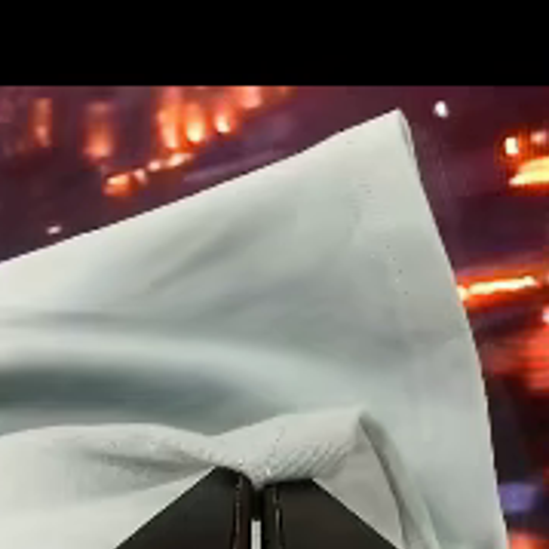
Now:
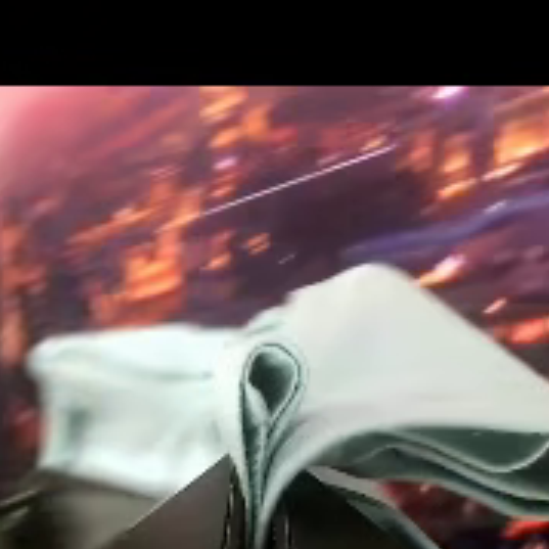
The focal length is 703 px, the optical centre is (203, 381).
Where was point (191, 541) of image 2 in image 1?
on the gripper
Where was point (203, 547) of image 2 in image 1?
on the gripper
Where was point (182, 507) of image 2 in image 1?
on the gripper
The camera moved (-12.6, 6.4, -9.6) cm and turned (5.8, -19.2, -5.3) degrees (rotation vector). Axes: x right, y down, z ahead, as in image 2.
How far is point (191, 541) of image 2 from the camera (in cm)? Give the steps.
Same point in image 1: it moves with the camera, so can't triangulate
Depth by eye ≈ 12.4 cm
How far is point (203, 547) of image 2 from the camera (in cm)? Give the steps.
Same point in image 1: it moves with the camera, so can't triangulate
Depth by eye ≈ 12.3 cm
